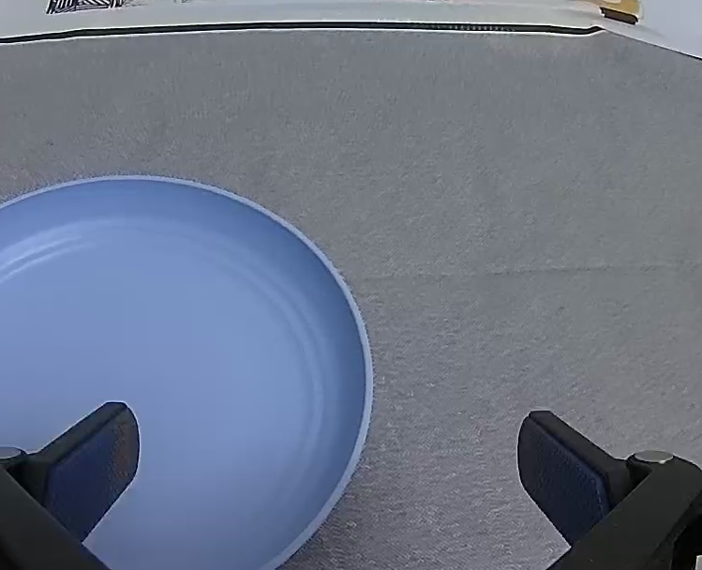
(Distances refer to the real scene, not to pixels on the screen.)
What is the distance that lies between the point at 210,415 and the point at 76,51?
10.74 inches

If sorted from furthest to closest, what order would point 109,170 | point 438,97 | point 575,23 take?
point 575,23 → point 438,97 → point 109,170

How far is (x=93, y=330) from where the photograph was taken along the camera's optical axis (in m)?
0.270

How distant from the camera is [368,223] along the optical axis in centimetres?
32.5

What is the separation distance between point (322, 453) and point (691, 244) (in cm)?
22.5

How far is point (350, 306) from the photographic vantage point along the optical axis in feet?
0.869

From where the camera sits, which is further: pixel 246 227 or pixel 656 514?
pixel 246 227

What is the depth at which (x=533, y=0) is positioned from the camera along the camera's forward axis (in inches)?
19.10

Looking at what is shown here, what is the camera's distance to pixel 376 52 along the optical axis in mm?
420

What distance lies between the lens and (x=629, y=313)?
0.992 feet

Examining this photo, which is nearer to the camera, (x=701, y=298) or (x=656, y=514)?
(x=656, y=514)

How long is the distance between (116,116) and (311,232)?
13.7 cm

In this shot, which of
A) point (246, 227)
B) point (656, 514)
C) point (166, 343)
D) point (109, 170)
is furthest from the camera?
point (109, 170)

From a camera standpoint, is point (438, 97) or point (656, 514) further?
point (438, 97)

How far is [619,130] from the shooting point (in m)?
0.391

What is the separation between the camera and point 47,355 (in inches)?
10.22

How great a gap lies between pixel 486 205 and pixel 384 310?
86 mm

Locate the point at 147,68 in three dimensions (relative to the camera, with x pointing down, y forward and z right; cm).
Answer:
(-12.9, 39.1, -12.2)

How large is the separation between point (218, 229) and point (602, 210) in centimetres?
19.4

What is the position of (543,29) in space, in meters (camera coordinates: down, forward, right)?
(-0.177, 0.452, 0.136)

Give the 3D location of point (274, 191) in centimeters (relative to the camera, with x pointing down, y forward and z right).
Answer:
(-4.5, 33.4, -3.7)

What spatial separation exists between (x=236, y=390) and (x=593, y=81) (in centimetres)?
31.0

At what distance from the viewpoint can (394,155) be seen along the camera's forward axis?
0.358m
